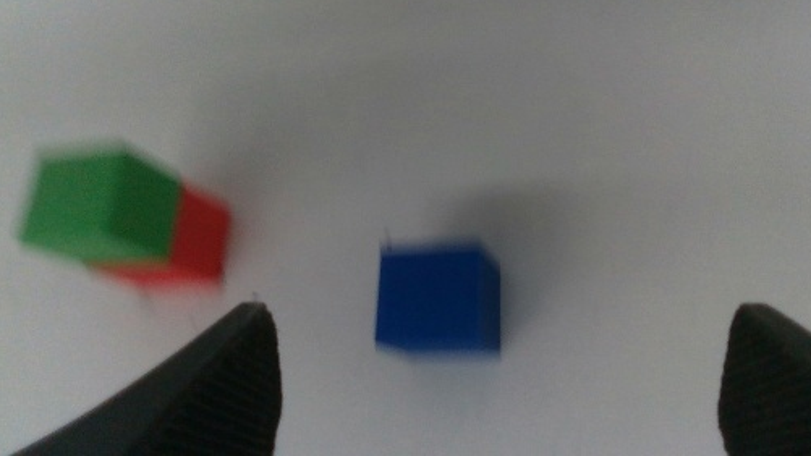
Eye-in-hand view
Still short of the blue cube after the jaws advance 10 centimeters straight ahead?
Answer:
Yes.
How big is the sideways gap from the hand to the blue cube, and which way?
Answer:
1.7 centimeters to the left.
